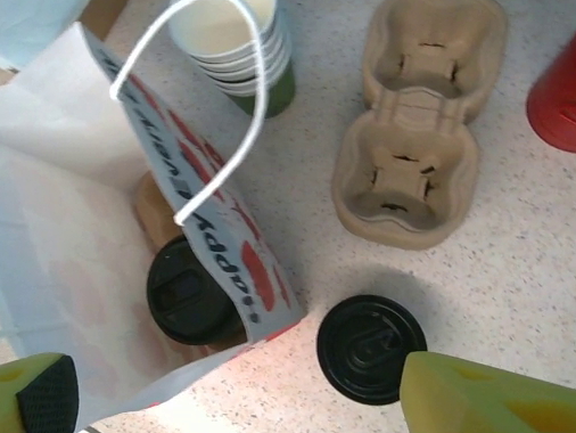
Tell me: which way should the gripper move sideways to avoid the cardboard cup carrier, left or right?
Left
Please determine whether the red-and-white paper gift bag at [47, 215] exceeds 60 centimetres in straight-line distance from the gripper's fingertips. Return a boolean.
False
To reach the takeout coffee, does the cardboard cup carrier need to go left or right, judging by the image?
Left
